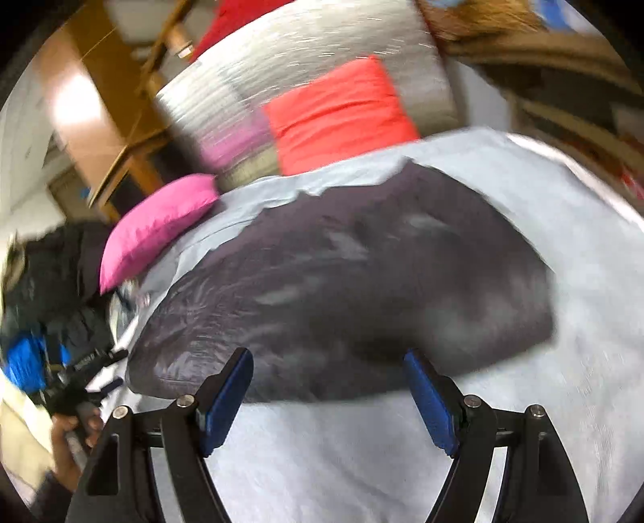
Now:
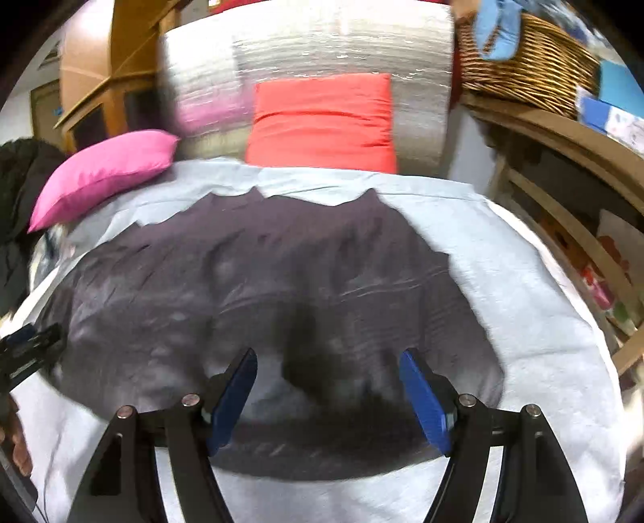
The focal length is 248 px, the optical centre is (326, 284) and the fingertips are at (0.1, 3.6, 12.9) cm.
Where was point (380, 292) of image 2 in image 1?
[437, 241]
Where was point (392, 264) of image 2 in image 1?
[442, 215]
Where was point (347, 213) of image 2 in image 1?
[392, 186]
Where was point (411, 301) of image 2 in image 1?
[465, 240]
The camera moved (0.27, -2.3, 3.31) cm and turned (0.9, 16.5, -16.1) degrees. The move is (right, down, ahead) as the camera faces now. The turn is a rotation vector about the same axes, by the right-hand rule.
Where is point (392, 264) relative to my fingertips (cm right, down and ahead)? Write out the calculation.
Match in image 1: (442, 215)
Lens distortion: too large to triangulate
Depth by eye ≈ 21.9 cm
Right of the camera ≈ 6.0 cm
Down from the camera ≈ -1.8 cm
Offset = (right, down, depth) - fingertips = (6.0, -1.8, 21.9) - (0.1, 3.6, 12.9) = (5.9, -5.4, 9.0) cm
Between the fingers? no
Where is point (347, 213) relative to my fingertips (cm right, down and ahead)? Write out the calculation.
Match in image 1: (392, 186)
Lens distortion: small
Corrected for the turn = (392, 186) rotated by (-0.9, -16.5, 16.1) degrees = (342, 206)
Disparity in y = 206 - 213 = -7 px, too small to triangulate
Depth by eye ≈ 29.7 cm
Right of the camera ≈ 2.6 cm
Down from the camera ≈ -8.8 cm
Offset = (right, down, depth) - fingertips = (2.6, -8.8, 29.7) - (0.1, 3.6, 12.9) = (2.5, -12.4, 16.8) cm
Between the fingers? no
